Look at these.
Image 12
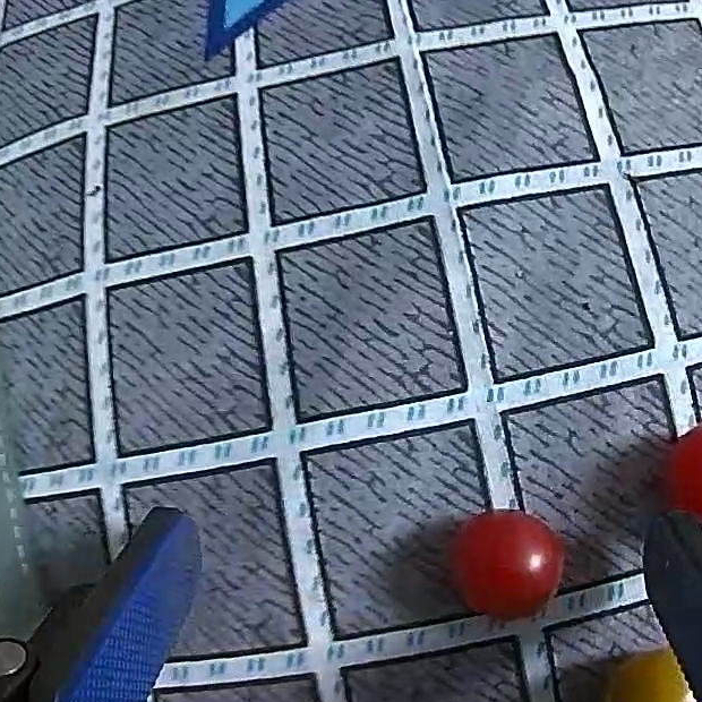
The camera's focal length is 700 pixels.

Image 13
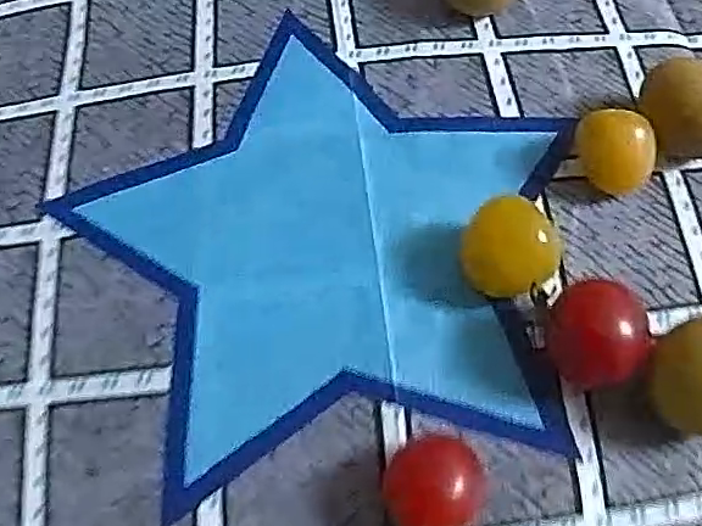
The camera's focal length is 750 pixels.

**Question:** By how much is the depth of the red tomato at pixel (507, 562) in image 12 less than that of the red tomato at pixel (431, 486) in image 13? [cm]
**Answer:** 2.2 centimetres.

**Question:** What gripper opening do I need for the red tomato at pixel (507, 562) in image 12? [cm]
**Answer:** Around 2.0 centimetres.

